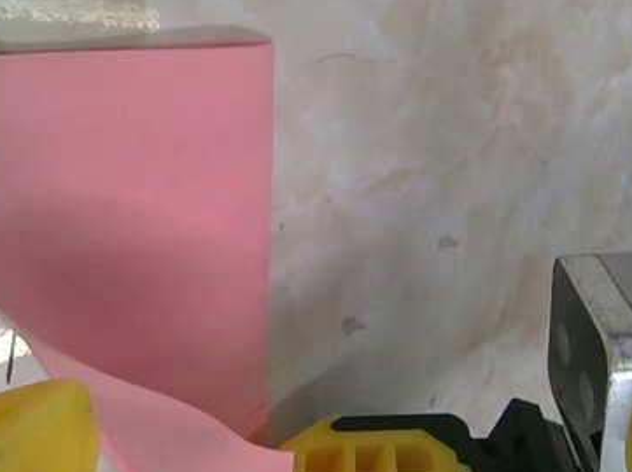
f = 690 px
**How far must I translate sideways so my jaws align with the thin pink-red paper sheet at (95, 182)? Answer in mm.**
53 mm to the left.

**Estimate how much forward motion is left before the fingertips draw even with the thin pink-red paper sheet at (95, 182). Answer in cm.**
5.1 cm.

